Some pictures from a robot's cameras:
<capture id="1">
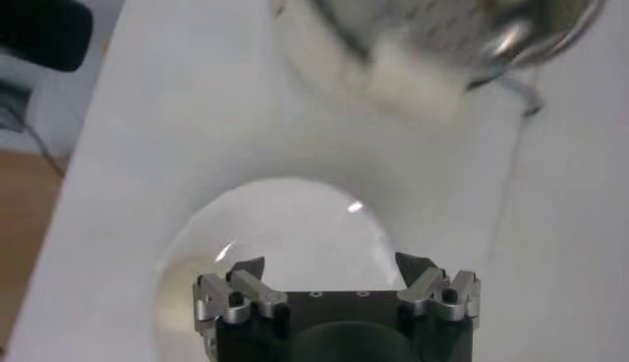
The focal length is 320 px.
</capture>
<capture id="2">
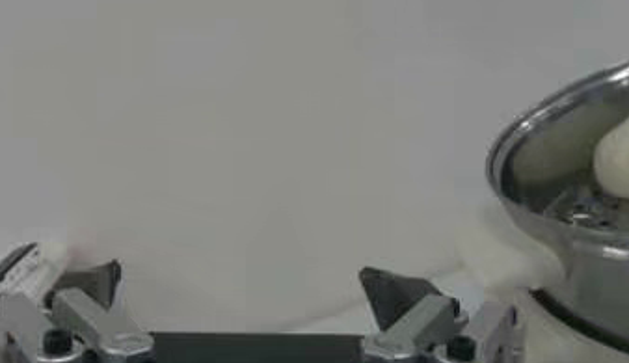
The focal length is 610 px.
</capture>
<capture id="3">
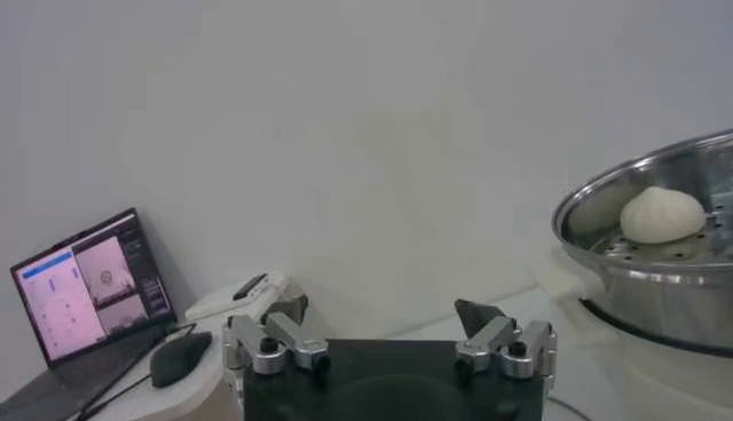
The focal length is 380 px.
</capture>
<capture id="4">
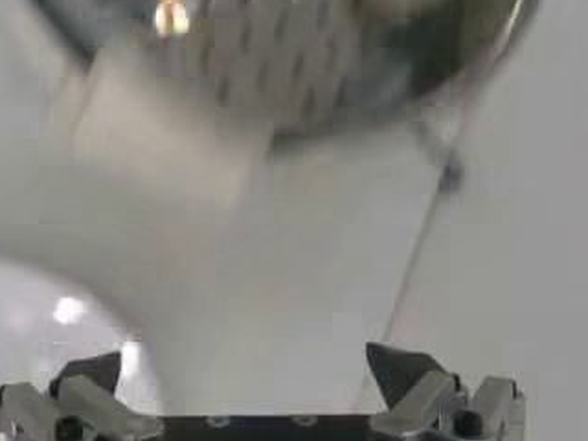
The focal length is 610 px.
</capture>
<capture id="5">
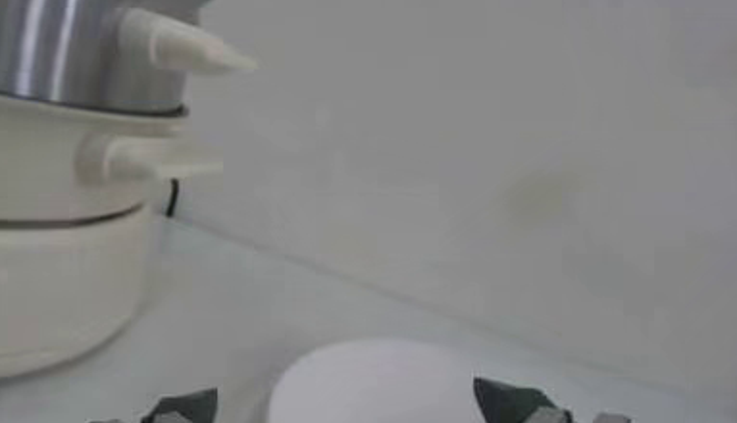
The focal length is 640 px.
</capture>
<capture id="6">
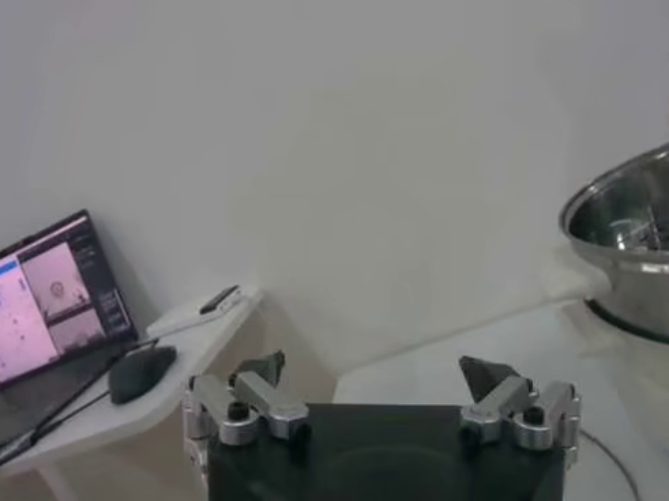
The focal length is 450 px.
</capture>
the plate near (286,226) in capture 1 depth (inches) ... 16.5
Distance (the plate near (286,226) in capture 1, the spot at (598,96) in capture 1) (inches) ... 23.9
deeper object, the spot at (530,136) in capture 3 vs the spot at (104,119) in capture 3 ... spot at (104,119) in capture 3
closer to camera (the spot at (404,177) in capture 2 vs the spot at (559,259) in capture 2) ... spot at (559,259) in capture 2
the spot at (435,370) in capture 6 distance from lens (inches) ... 26.6
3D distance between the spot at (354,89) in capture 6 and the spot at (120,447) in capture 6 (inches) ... 33.6
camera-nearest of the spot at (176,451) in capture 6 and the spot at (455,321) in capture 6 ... spot at (455,321) in capture 6
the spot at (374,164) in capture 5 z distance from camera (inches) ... 25.7
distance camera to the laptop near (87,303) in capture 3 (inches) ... 31.5
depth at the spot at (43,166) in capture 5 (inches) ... 11.0
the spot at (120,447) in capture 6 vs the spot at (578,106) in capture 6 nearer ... spot at (578,106) in capture 6
